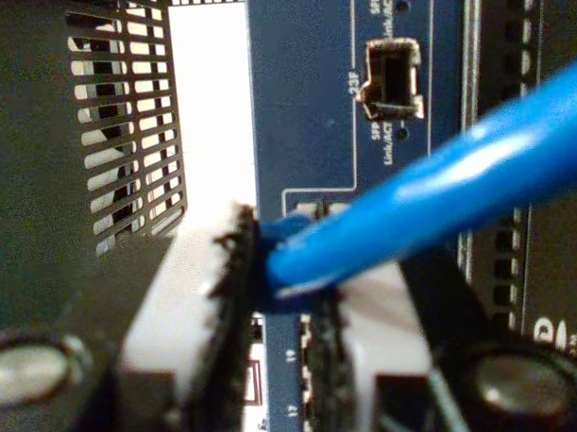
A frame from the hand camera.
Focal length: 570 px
[request] Can you tell if the SFP socket located at column 392, row 81 is closer to the camera than the point at column 203, row 97?
[reply] Yes
[request] Looking at this photo, what's the depth of the point at column 112, row 12, in millimetres?
[reply] Around 398 mm.
[request] Say the depth of the blue switch panel located at column 302, row 115. (Unit: millimetres)
[reply] It's roughly 121 mm from the lens.
[request] Verify: the point at column 117, row 36 has smaller depth from the camera than the point at column 498, row 7.
[reply] No
[request] depth of the point at column 99, row 65
(Unit: millimetres)
[reply] The point at column 99, row 65 sits about 393 mm away.
[request] I need the actual distance from the SFP socket located at column 392, row 81 to the point at column 11, row 94, not the on-screen one. (Unit: millimetres)
[reply] About 234 mm, straight-line.
